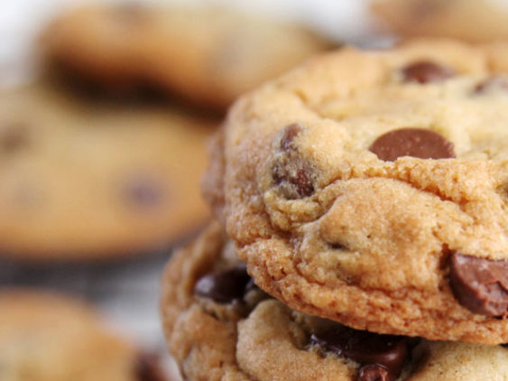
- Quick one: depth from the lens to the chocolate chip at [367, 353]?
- 243 millimetres
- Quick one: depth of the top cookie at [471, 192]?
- 241 millimetres
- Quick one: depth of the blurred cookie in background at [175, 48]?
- 403 millimetres
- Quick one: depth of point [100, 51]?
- 402 millimetres
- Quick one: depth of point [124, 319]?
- 400 millimetres
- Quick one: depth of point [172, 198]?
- 395 millimetres
